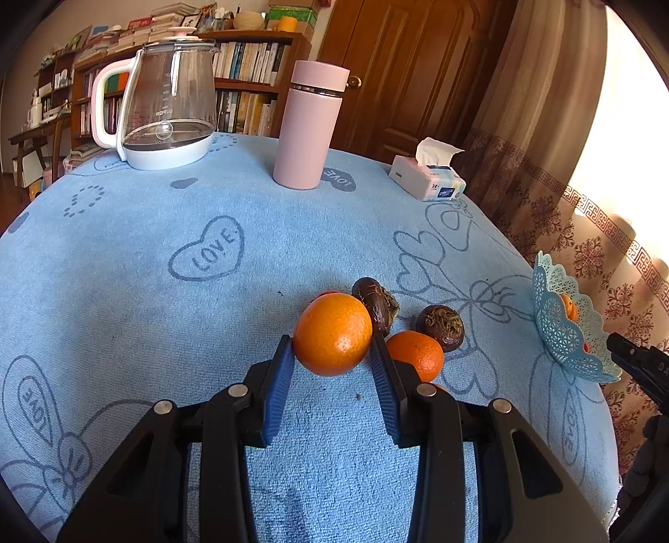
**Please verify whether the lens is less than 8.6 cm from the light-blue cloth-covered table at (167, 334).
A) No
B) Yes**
A

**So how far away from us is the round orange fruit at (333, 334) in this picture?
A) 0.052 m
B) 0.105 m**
B

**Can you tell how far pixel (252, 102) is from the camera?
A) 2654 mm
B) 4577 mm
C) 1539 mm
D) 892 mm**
D

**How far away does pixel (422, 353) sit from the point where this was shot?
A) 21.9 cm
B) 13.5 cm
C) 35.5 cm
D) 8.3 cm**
B

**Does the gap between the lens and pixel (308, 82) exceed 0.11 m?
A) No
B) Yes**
B

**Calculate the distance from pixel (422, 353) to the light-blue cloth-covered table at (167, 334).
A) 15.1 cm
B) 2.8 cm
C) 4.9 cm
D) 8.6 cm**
A

